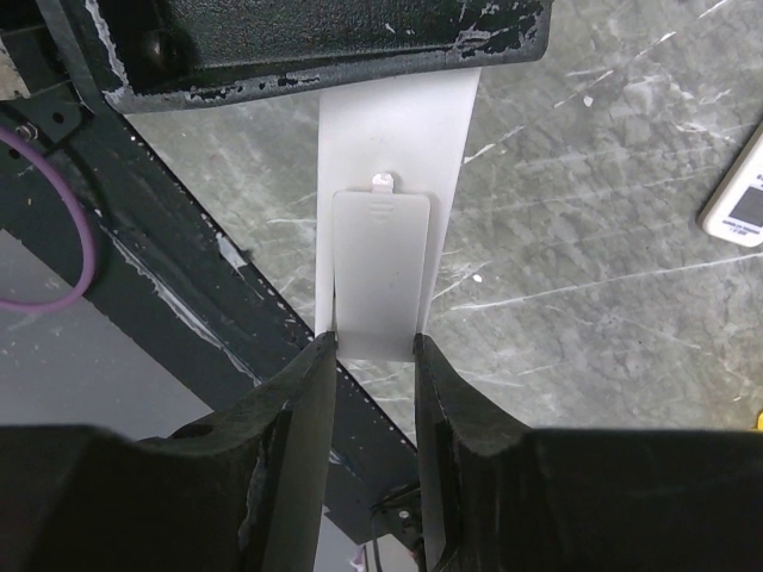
The lateral shift required before the jaws line up with the slim white remote control is 10 inches to the right.
Moving straight along its axis, the tool tip reaches the level of the slim white remote control after 6 inches.
